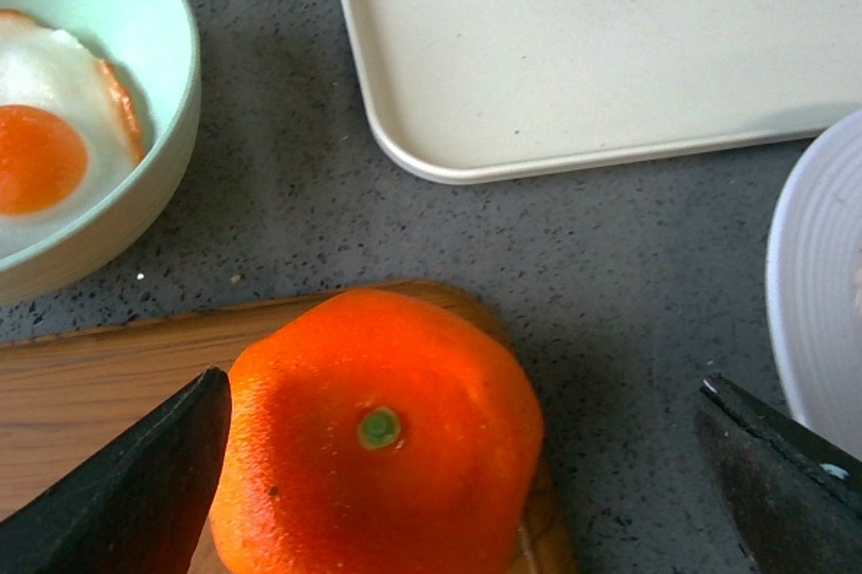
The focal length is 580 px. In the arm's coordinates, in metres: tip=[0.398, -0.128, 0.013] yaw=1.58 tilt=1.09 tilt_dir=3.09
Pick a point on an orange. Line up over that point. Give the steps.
Orange: at (386, 425)
Where the gripper would land: (447, 405)
Offset right in the picture: about -0.012 m
Offset up in the picture: about -0.004 m
Picture right, in the arm's axes = (cos(yaw), sin(yaw)) = (cos(1.58), sin(1.58)) = (-0.009, 1.000)
Picture up, in the arm's axes = (-sin(yaw), cos(yaw)) = (-1.000, -0.009)
Move = offset right * picture right + offset up * picture up = -0.012 * (-0.009, 1.000) + (-0.004) * (-1.000, -0.009) = (0.004, -0.012) m
Target = tip + move = (0.398, -0.128) + (0.004, -0.012) = (0.402, -0.140) m
Length of the move = sqrt(0.004^2 + (-0.012)^2) = 0.013 m
Lined up already (within 0.02 m)? 0.013 < 0.02, so yes
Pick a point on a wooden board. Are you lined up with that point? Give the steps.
Wooden board: at (32, 405)
Where the gripper would land: (447, 405)
Offset right in the picture: about -0.104 m
Offset up in the picture: about 0.015 m
Picture right, in the arm's axes = (cos(yaw), sin(yaw)) = (cos(1.58), sin(1.58)) = (-0.009, 1.000)
Picture up, in the arm's axes = (-sin(yaw), cos(yaw)) = (-1.000, -0.009)
Move = offset right * picture right + offset up * picture up = -0.104 * (-0.009, 1.000) + 0.015 * (-1.000, -0.009) = (-0.014, -0.104) m
Target = tip + move = (0.398, -0.128) + (-0.014, -0.104) = (0.384, -0.232) m
Length of the move = sqrt((-0.014)^2 + (-0.104)^2) = 0.105 m
Lined up (within 0.02 m)? 0.105 >= 0.02, so no
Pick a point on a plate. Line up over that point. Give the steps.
Plate: at (819, 258)
Where the gripper would land: (447, 405)
Offset right in the picture: about 0.123 m
Offset up in the picture: about 0.061 m
Picture right, in the arm's axes = (cos(yaw), sin(yaw)) = (cos(1.58), sin(1.58)) = (-0.009, 1.000)
Picture up, in the arm's axes = (-sin(yaw), cos(yaw)) = (-1.000, -0.009)
Move = offset right * picture right + offset up * picture up = 0.123 * (-0.009, 1.000) + 0.061 * (-1.000, -0.009) = (-0.062, 0.122) m
Target = tip + move = (0.398, -0.128) + (-0.062, 0.122) = (0.336, -0.006) m
Length of the move = sqrt((-0.062)^2 + 0.122^2) = 0.137 m
Lined up already (within 0.02 m)? 0.137 >= 0.02, so no
